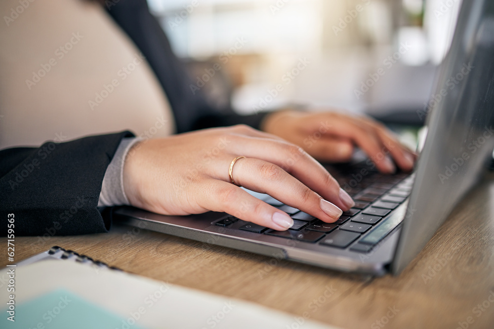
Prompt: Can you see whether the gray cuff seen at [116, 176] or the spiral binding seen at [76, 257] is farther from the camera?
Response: The gray cuff.

